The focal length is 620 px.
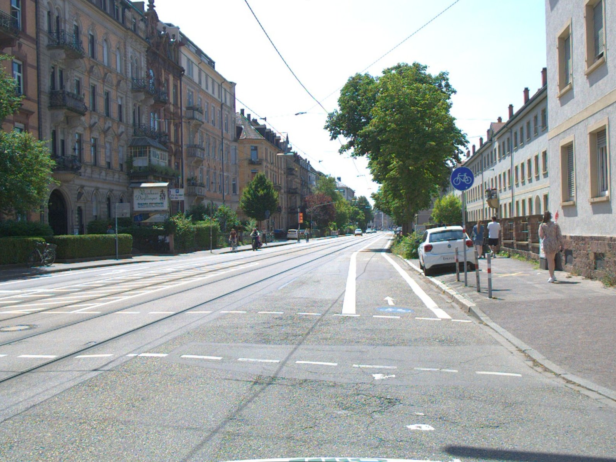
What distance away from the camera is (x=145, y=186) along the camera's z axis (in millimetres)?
42901

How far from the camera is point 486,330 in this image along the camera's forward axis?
985 centimetres

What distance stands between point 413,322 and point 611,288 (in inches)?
194

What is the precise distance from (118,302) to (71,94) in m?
28.6

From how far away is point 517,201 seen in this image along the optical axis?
5639 centimetres

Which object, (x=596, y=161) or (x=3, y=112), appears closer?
(x=596, y=161)

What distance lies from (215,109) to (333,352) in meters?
69.8

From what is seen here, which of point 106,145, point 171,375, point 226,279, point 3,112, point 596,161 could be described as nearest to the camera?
point 171,375

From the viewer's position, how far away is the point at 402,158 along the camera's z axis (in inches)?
1468

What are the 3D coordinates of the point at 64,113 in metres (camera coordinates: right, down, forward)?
(-15.21, -7.02, 38.79)

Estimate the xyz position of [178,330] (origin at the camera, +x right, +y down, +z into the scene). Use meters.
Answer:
(-2.06, 1.51, 9.87)

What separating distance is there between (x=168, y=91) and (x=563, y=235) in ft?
164

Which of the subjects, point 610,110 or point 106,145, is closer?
point 610,110

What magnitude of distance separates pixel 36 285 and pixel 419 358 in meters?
15.9

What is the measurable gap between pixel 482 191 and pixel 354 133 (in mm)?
36654

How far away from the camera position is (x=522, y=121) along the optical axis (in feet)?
172

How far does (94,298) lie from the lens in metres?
15.3

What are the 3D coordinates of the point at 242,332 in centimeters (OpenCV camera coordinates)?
(-99, 147, 949)

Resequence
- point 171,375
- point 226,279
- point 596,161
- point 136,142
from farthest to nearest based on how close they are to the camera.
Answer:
1. point 136,142
2. point 226,279
3. point 596,161
4. point 171,375

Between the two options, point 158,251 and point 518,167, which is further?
point 518,167

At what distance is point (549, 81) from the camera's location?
1918 centimetres

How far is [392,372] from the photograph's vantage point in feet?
22.5

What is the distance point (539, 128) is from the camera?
160 feet
